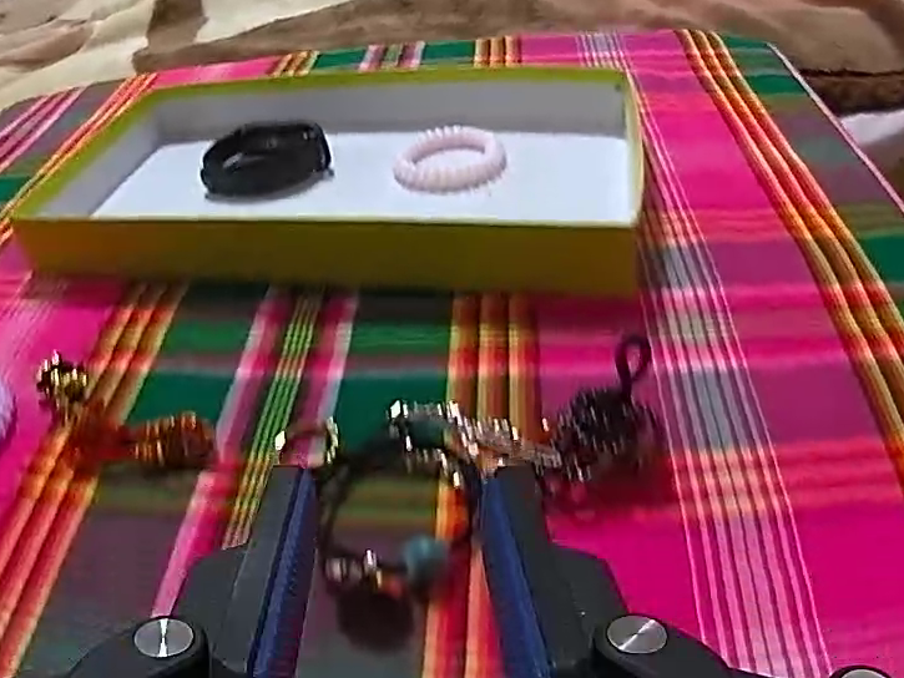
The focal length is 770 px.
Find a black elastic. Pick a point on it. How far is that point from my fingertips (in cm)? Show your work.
Where the fingertips would meet: at (399, 509), depth ≈ 12.9 cm
Black elastic: at (262, 161), depth ≈ 36.6 cm
Forward = object depth - fingertip depth = 36.6 - 12.9 = 23.7 cm
Right of the fingertips ≈ -6.4 cm
Down from the fingertips ≈ -10.3 cm
Straight-line distance = √(forward² + right² + down²) = √(23.7² + (-6.4)² + (-10.3)²) = 26.6 cm
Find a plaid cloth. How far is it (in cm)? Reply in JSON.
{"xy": [865, 494], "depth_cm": 19.1}
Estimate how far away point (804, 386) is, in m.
0.228
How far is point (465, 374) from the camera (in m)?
0.258
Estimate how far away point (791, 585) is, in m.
0.174
